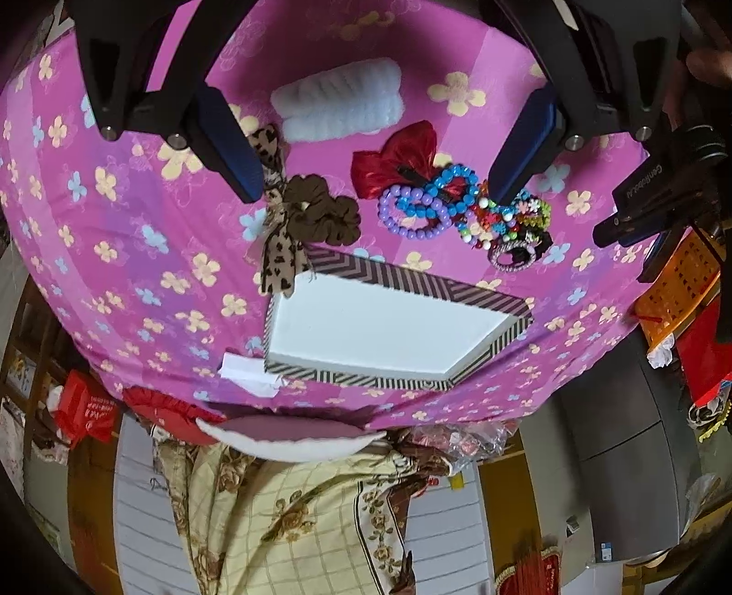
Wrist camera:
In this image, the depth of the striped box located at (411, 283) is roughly 0.29 m.
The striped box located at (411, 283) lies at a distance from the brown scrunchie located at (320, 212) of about 0.12 m.
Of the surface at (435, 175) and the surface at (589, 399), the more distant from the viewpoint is the surface at (589, 399).
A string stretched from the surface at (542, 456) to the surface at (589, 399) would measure 0.49 m.
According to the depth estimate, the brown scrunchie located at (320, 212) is 0.22 m from the camera.
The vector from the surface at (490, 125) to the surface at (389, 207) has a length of 0.12 m.
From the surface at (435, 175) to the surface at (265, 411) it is 0.65 m.
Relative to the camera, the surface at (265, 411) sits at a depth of 0.60 m.
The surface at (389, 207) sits 0.25 m from the camera.
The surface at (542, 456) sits 1.25 m from the camera.
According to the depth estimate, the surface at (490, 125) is 0.19 m from the camera.
